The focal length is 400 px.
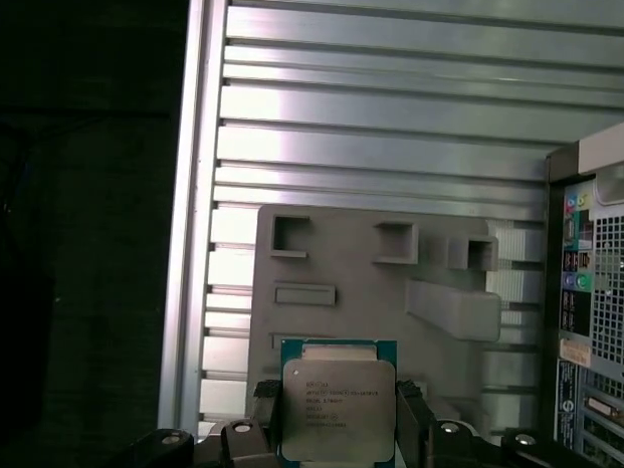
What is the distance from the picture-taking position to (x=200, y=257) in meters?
0.375

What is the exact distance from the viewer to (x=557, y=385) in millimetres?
359

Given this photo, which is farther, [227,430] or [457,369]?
[457,369]

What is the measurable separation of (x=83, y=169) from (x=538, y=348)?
1269 mm

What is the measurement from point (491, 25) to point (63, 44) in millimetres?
1309

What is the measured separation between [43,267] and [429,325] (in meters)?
1.228

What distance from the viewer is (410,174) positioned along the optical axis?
1.262ft

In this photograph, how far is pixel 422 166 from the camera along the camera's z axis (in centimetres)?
38.5

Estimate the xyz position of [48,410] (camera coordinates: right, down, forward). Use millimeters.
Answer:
(-781, 523, 1162)

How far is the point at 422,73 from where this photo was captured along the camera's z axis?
0.389 meters

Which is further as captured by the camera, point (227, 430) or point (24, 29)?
point (24, 29)

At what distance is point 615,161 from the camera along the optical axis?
11.45 inches

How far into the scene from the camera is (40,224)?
119.4 cm

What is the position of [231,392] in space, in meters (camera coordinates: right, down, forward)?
(-0.075, 0.148, 0.369)

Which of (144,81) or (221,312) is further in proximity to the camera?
(144,81)

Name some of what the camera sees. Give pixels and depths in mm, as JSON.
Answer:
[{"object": "slatted table", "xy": [395, 117], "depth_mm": 386}, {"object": "silvery cpu", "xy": [337, 401], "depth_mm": 147}, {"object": "grey moulded tray", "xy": [346, 280], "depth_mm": 371}]

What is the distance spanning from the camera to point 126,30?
122.8 centimetres

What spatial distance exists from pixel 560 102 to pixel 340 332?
0.311 metres
